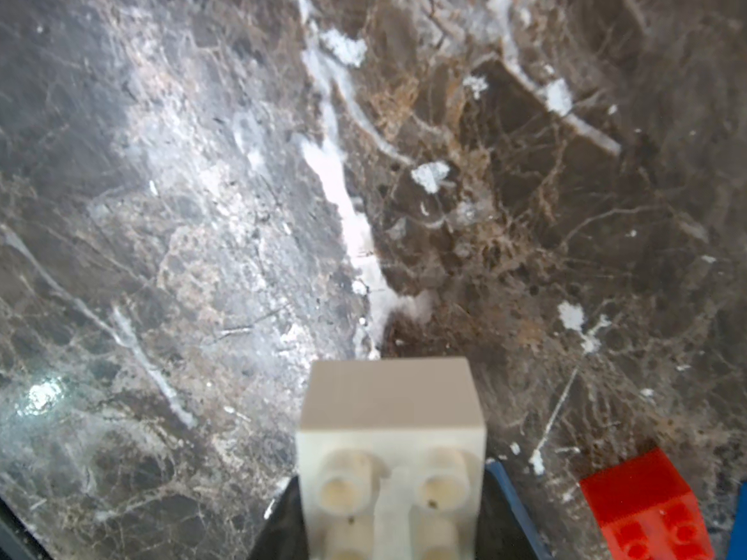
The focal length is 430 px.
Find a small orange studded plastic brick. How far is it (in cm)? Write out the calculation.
Pixel: (638, 495)
Edge pixels: (608, 544), (696, 503)
Size in the image = sqrt((696 - 608)^2 + (544 - 503)^2) = 97 px
True size: about 3.1 cm
Depth = focal length * true size / size in the image = 430 * 3.1 / 97 = 13.7 cm
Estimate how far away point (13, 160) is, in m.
0.122
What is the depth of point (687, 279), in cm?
13.6
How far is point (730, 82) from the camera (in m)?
0.117
